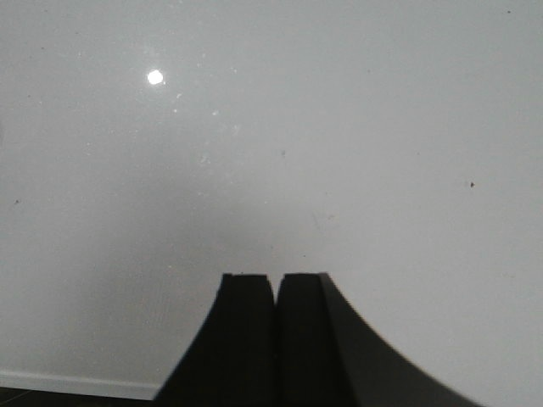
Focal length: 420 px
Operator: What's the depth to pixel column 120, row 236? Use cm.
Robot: About 30.9 centimetres from the camera.
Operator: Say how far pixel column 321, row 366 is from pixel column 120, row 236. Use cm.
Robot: roughly 25.7 centimetres
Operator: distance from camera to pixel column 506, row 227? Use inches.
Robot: Approximately 12.9 inches.
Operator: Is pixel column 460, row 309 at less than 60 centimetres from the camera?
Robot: yes
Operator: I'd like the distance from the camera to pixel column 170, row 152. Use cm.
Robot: About 32.9 centimetres from the camera.
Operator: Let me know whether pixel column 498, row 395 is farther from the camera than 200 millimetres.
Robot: yes
